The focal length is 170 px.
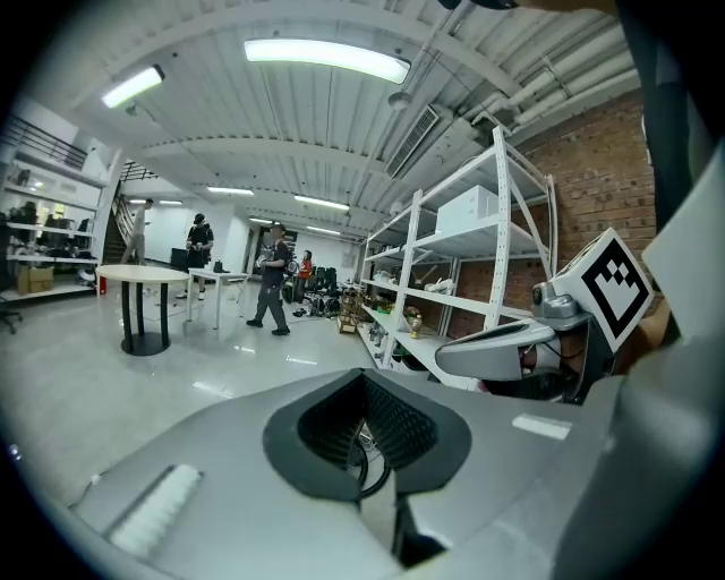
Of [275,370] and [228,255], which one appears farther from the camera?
[228,255]

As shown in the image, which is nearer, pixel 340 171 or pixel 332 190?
pixel 340 171

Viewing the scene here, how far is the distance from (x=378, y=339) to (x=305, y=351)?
103.2 cm

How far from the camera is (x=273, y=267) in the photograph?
2.229 m

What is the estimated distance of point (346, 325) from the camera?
126.92 inches

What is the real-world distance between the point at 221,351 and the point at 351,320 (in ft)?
7.905

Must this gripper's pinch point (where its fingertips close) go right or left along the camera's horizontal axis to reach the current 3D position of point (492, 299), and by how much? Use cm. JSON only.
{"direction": "right", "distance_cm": 55.7}

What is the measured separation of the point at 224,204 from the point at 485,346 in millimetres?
6626

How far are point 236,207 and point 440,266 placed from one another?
19.738ft

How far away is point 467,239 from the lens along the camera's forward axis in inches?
39.51

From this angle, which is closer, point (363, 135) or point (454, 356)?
point (454, 356)

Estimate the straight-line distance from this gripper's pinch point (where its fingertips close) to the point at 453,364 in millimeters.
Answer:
84

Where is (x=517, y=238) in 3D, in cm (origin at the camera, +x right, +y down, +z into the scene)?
(88.6, -28.1, 75.8)

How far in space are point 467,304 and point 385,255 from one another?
1.602 m

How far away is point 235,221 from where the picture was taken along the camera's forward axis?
4569 millimetres

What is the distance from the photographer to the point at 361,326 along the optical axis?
2975 mm

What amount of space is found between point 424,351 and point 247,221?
21.082 ft

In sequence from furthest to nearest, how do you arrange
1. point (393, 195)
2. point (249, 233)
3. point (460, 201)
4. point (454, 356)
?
point (249, 233), point (393, 195), point (460, 201), point (454, 356)

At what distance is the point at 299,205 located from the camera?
470.0 centimetres

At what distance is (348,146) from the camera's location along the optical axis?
2.129 m

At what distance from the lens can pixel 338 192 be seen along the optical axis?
145.49 inches

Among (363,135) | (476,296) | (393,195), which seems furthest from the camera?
(393,195)

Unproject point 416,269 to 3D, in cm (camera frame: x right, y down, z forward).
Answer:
(82.6, -28.0, 248.9)

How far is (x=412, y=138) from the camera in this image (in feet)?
4.882

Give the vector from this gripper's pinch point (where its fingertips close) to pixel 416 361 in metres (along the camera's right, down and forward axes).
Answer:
(0.427, 0.532, 1.146)

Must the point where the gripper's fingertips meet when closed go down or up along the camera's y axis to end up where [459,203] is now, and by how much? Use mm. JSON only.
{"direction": "up", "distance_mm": 620}

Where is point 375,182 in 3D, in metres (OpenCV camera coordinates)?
(0.288, -2.081, 3.090)
